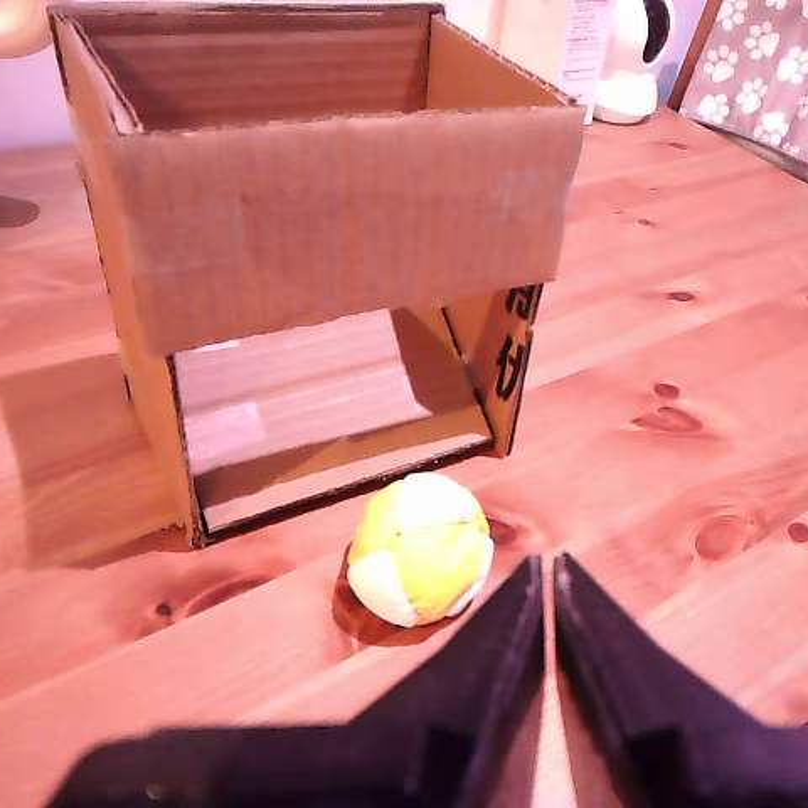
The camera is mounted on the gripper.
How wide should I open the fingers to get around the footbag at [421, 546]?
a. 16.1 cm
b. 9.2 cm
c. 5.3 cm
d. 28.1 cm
c
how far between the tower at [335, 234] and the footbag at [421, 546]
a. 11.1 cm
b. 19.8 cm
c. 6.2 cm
a
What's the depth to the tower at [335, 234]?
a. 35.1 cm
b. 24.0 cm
b
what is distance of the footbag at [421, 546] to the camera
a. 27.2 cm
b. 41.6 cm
a
